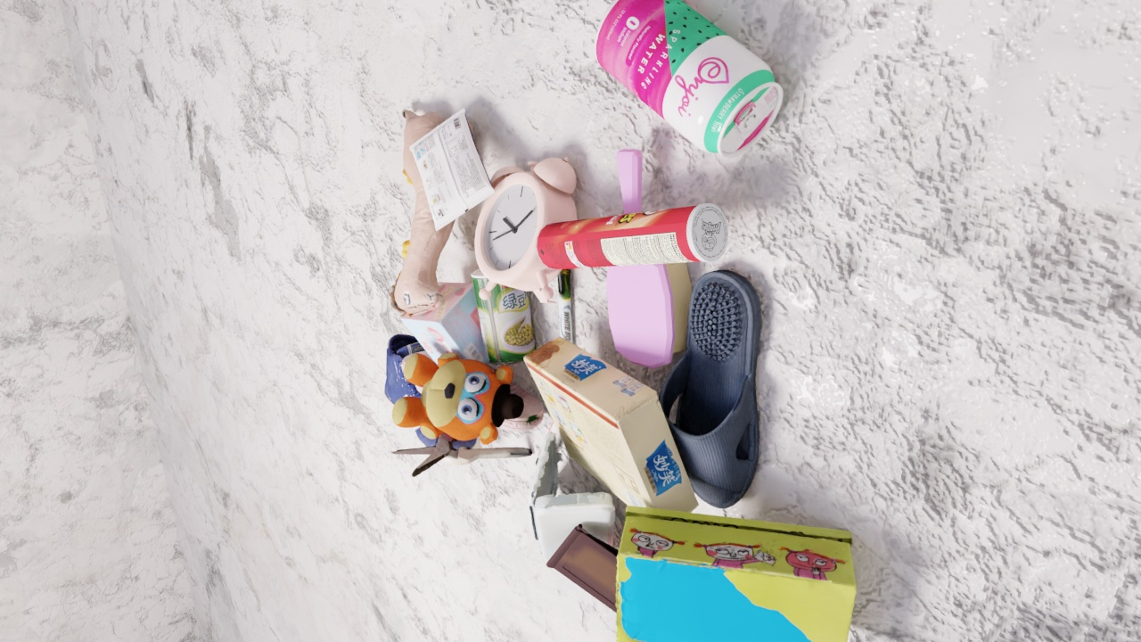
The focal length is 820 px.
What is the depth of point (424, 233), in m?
1.038
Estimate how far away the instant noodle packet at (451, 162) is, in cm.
98.2
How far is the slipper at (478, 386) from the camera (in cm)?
113.2
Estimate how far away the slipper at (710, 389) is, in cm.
82.6
